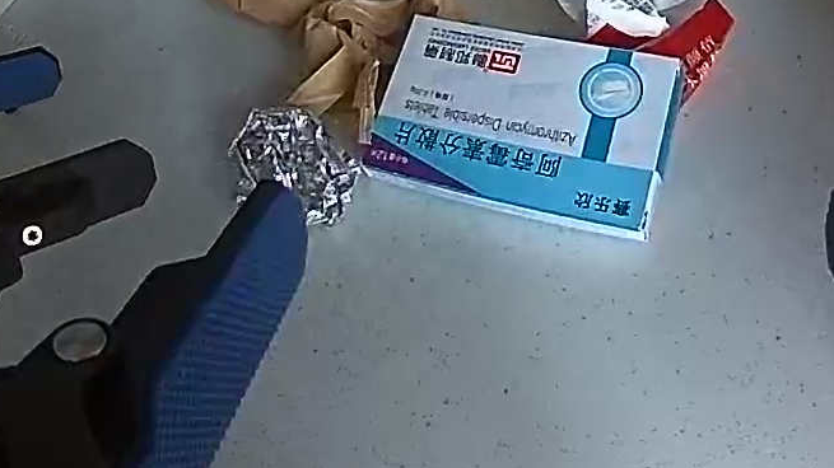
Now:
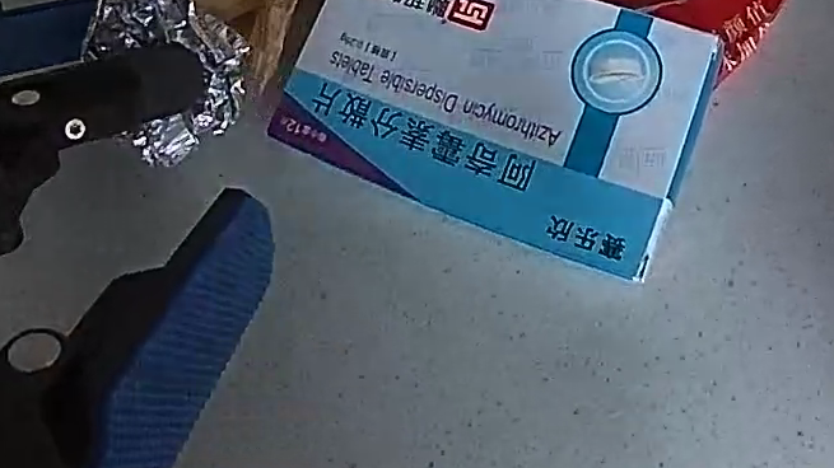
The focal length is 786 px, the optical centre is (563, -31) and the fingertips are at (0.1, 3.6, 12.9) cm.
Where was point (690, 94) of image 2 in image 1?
[665, 99]
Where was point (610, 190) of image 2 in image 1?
[616, 169]
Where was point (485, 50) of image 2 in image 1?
[517, 85]
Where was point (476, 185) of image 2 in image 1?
[520, 177]
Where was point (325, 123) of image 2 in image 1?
[405, 150]
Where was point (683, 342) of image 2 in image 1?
[681, 279]
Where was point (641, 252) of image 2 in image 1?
[642, 210]
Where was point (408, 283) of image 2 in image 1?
[475, 259]
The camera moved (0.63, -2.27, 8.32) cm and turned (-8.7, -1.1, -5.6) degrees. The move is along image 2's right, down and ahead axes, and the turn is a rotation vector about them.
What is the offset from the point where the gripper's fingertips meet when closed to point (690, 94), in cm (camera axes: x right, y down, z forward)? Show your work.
In image 1: (665, 99)
Lens distortion: small
Corrected for the turn = (665, 99) rotated by (8.7, 1.1, 5.6) degrees = (672, -11)
Parallax in y = -11 - 94 = -105 px
Pixels from centre = -11 - (-31) = 20 px
Depth = (focal length × move down - pixels from centre × move ahead) / parallax = (786 × (-2.27) - 20 × 8.32) / (-105) = (-1784.22 - 166.4) / (-105) = -1950.62 / (-105) = 18.6 cm
Right of the camera = (x - centre x) × depth / focal length = (690 - 563) × 18.6 / 786 = 3.0 cm
Down from the camera = (y - centre y) × depth / focal length = (94 - (-31)) × 18.6 / 786 = 3.0 cm
Offset = (right, down, depth) - fingertips = (3.0, 3.0, 18.6) - (0.1, 3.6, 12.9) = (2.9, -0.6, 5.7) cm
Would closing now pinch that exact spot? no
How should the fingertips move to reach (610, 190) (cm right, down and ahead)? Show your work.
In image 1: (616, 169)
Lens distortion: small
Corrected for the turn = (616, 169) rotated by (8.7, 1.1, 5.6) degrees = (616, 51)
Parallax in y = 51 - 190 = -139 px
Pixels from centre = 51 - (-31) = 82 px
Depth = (focal length × move down - pixels from centre × move ahead) / parallax = (786 × (-2.27) - 82 × 8.32) / (-139) = (-1784.22 - 682.24) / (-139) = -2466.46 / (-139) = 17.7 cm
Right of the camera = (x - centre x) × depth / focal length = (610 - 563) × 17.7 / 786 = 1.1 cm
Down from the camera = (y - centre y) × depth / focal length = (190 - (-31)) × 17.7 / 786 = 5.0 cm
Offset = (right, down, depth) - fingertips = (1.1, 5.0, 17.7) - (0.1, 3.6, 12.9) = (1.0, 1.4, 4.8) cm
Would closing now pinch that exact spot? no
